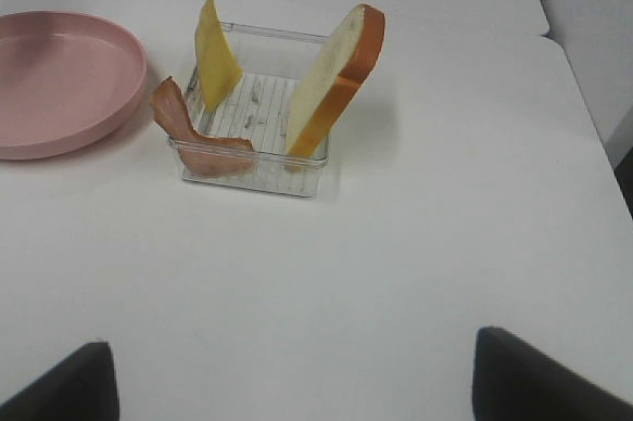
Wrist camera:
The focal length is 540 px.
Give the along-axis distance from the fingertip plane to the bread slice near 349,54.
13.2 in
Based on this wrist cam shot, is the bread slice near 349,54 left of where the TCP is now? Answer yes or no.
No
